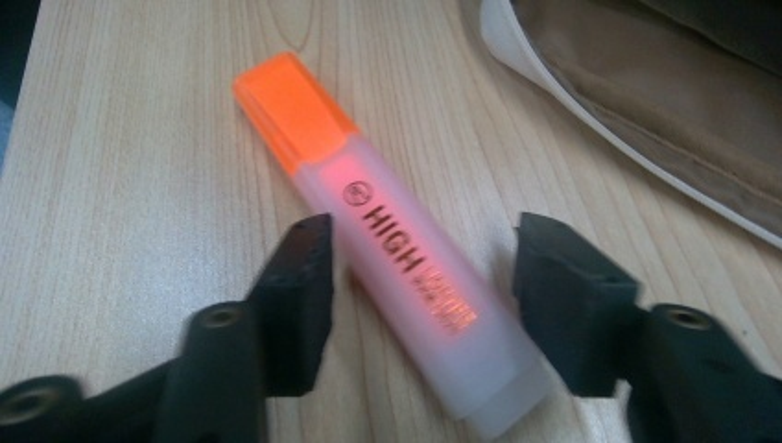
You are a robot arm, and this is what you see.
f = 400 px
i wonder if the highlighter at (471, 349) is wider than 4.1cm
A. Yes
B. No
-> B
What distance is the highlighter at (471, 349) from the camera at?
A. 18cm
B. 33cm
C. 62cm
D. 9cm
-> D
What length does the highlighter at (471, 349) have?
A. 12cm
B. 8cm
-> A
